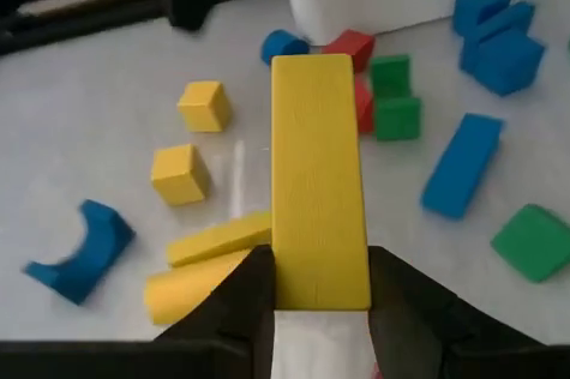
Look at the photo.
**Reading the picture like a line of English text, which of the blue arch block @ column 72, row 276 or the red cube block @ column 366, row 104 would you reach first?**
the blue arch block

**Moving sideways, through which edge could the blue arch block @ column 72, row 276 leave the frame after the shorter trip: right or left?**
left

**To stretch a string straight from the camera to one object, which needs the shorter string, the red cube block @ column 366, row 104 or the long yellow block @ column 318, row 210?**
the long yellow block

